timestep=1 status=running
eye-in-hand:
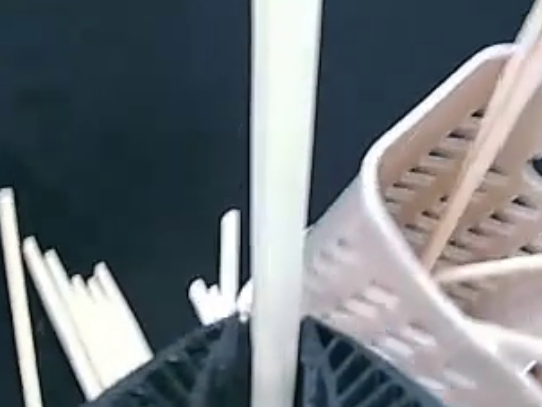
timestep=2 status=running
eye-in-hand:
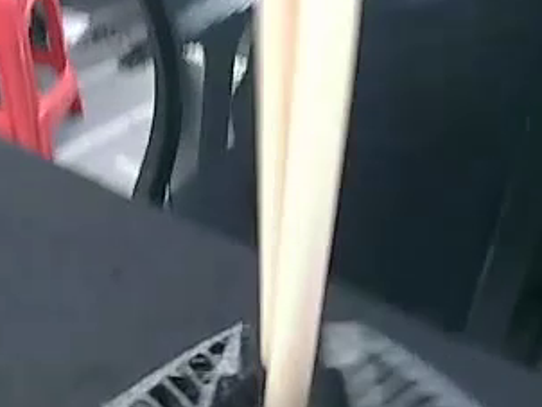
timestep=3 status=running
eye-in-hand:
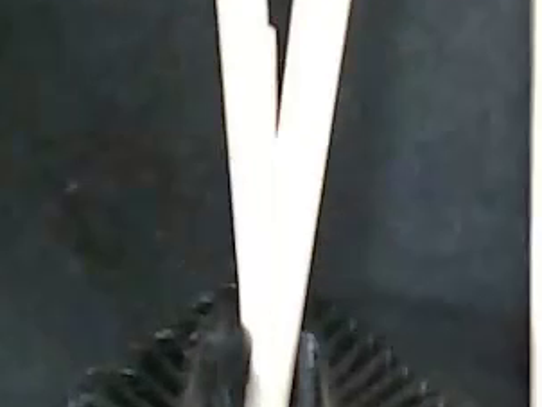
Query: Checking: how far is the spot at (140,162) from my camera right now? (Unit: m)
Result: ~0.114 meters
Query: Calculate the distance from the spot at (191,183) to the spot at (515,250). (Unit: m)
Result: ~0.048 meters
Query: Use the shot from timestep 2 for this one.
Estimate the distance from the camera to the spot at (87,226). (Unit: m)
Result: ~0.472 meters
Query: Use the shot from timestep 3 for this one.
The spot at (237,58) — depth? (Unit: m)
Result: ~0.106 meters
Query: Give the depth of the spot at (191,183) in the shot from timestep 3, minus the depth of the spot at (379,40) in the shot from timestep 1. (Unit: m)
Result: -0.298 meters
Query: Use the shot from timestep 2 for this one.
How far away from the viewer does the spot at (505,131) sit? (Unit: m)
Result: ~0.574 meters
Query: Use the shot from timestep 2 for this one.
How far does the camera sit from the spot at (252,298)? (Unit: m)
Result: ~0.433 meters
